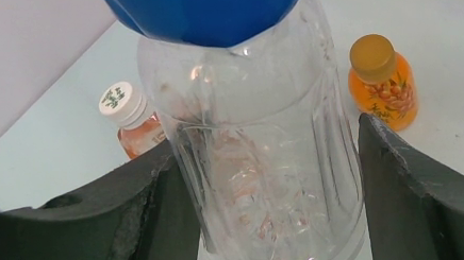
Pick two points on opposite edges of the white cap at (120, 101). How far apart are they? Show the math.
Actual size ≈ 3.5 cm
Opposite edges: (108, 89), (142, 123)
Size in pixels = sqrt((142 - 108)^2 + (123 - 89)^2) = 48 px
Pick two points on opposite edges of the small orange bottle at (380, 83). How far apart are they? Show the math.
Actual size ≈ 5.9 cm
Opposite edges: (350, 90), (412, 76)
Size in pixels = sqrt((412 - 350)^2 + (90 - 76)^2) = 64 px
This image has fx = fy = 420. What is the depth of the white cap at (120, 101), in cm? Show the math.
Depth = focal length * actual size / size in pixels = 420 * 3.5 / 48 = 30.6 cm
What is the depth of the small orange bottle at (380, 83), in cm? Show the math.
Depth = focal length * actual size / size in pixels = 420 * 5.9 / 64 = 38.7 cm
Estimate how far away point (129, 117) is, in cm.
30.1
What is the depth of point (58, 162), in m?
0.590
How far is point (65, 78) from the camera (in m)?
0.685
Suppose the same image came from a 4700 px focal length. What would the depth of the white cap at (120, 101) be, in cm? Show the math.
Depth = focal length * actual size / size in pixels = 4700 * 3.5 / 48 = 342.7 cm
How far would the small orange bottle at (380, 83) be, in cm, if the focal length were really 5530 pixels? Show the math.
Depth = focal length * actual size / size in pixels = 5530 * 5.9 / 64 = 509.8 cm
